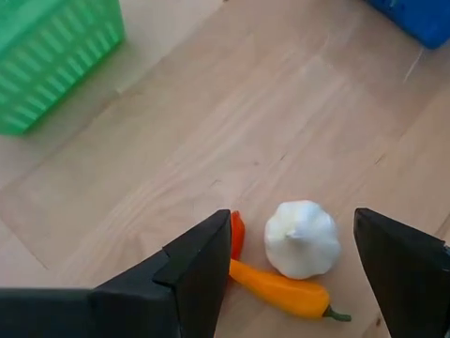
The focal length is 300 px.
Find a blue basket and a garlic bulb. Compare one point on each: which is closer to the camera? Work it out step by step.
Blue basket: pixel (432, 19), depth: about 17.4 cm
Garlic bulb: pixel (303, 248), depth: about 13.6 cm
Comparison: 13.6 < 17.4
Closer to the camera: garlic bulb
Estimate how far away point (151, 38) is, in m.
0.187
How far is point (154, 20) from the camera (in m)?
0.191
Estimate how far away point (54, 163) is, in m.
0.166
